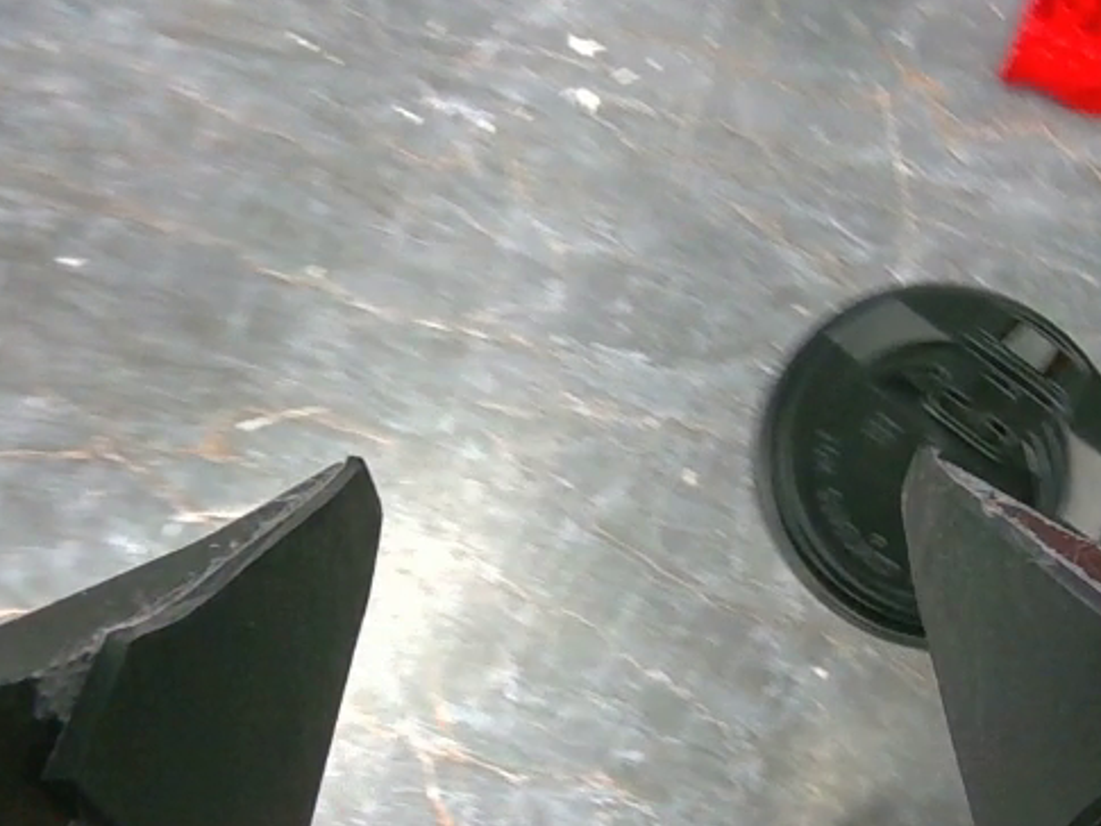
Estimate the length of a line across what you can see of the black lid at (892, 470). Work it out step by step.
Physical size ≈ 8.3 cm
Edge pixels: (776, 536), (1086, 361)
Size in pixels = √((1086 − 776)² + (536 − 361)²) = 356 px
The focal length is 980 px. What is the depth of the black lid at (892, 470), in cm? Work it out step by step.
Distance = focal length × physical size ÷ size in pixels = 980 × 8.3 ÷ 356 = 22.8 cm
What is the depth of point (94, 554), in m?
0.365
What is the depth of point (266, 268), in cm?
39.0
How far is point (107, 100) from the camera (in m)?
0.418
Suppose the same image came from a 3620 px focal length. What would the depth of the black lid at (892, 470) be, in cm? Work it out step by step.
Distance = focal length × physical size ÷ size in pixels = 3620 × 8.3 ÷ 356 = 84.4 cm
